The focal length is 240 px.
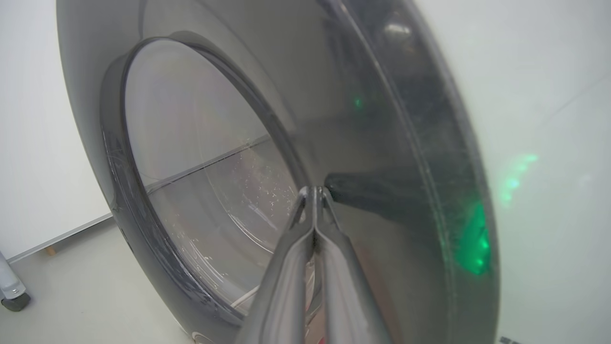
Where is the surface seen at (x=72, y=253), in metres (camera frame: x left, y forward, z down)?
(0.855, 0.832, 0.243)

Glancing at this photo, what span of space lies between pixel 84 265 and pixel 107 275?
125mm

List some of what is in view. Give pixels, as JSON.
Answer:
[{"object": "washing machine door", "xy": [395, 157]}]

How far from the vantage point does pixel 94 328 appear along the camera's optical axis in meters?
0.570

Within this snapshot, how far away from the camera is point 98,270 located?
29.69 inches

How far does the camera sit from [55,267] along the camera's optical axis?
0.763 m

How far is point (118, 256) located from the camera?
2.682 feet

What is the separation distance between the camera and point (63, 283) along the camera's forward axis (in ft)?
2.317

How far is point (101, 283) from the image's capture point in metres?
0.703

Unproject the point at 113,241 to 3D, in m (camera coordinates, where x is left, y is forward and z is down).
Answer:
(0.740, 0.893, 0.208)

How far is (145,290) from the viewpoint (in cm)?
67.9

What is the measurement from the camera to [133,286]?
0.694 metres
